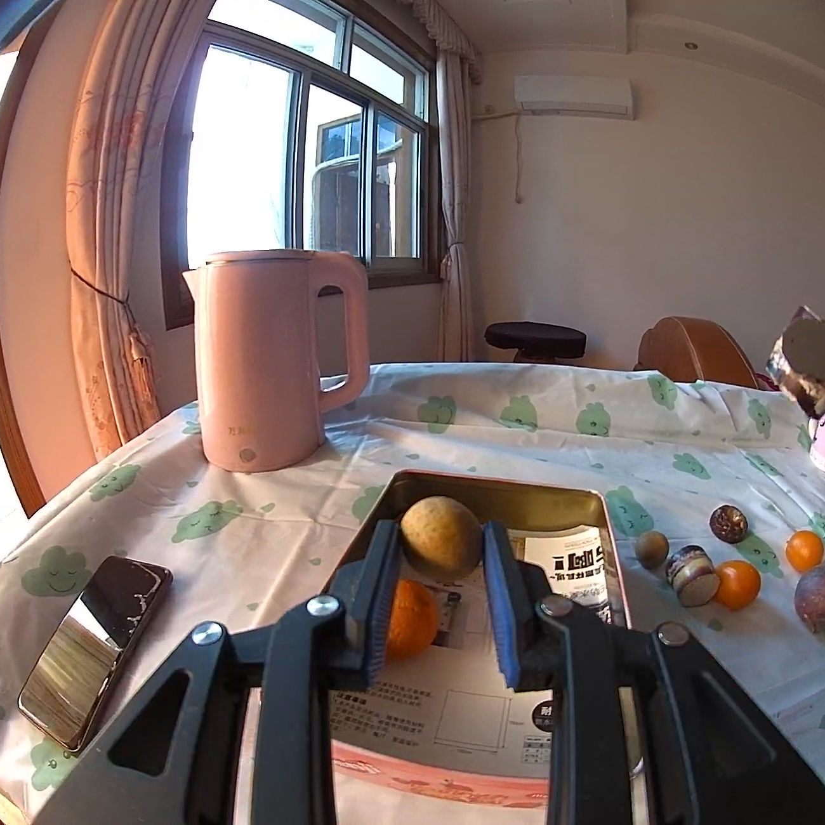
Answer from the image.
> Would the small round tan fruit at (443,537) make it through a 1.9 inches-wide passage? Reply YES or NO.
YES.
> Can you see whether the small round tan fruit at (443,537) or the pink kettle is farther from the camera?
The pink kettle is further.
